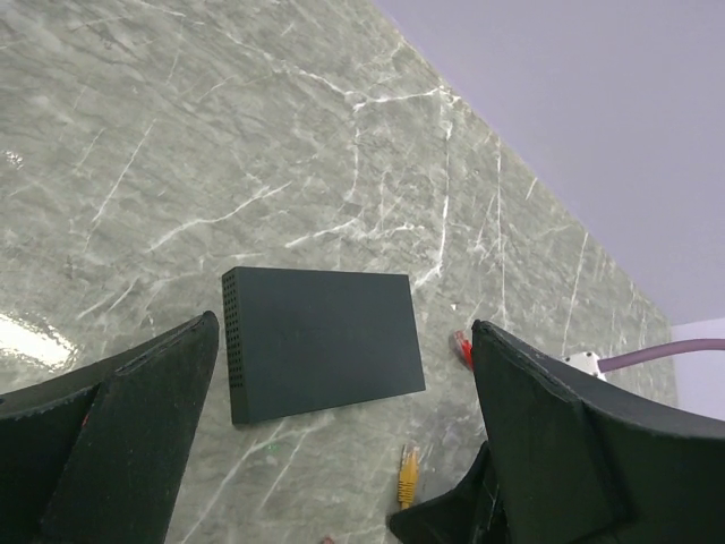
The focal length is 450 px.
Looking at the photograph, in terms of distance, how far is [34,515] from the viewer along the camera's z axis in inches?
2.74

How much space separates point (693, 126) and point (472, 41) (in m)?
0.291

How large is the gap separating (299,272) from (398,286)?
0.097m

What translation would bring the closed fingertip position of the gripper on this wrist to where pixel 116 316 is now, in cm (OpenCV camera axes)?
(-13.9, 0.7, 11.1)

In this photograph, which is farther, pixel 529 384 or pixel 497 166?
pixel 497 166

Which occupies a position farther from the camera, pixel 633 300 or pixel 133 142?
pixel 633 300

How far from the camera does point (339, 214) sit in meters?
0.392

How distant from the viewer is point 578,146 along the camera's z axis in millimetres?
602

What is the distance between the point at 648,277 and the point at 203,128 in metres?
0.792

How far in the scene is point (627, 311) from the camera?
74.8 centimetres

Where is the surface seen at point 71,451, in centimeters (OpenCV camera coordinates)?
(-5.0, 3.0, 7.5)

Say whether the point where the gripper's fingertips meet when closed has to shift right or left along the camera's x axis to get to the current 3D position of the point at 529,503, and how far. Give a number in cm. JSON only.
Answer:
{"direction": "right", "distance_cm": 4.4}

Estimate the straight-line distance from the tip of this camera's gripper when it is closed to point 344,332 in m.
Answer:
0.183

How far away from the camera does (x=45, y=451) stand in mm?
69

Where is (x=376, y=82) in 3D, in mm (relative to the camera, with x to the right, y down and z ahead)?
(17, -207, 475)

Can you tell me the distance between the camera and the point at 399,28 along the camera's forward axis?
1.726ft

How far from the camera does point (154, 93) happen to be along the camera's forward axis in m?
0.311

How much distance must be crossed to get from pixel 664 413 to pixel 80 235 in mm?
289

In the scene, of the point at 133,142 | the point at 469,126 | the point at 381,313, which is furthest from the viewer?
the point at 469,126

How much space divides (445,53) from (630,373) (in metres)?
0.555

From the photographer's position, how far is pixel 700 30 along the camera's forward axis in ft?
1.483

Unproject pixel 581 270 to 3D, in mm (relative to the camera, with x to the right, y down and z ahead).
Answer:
(337, -7, 673)

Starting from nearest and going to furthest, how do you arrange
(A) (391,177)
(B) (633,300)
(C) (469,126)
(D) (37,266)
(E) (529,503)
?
1. (E) (529,503)
2. (D) (37,266)
3. (A) (391,177)
4. (C) (469,126)
5. (B) (633,300)

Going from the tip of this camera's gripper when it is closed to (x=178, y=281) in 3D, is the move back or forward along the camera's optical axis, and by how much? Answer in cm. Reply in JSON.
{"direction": "forward", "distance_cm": 13.9}

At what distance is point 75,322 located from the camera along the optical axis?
0.809 feet

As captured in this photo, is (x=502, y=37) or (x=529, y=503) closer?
(x=529, y=503)

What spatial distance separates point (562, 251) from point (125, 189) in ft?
1.906
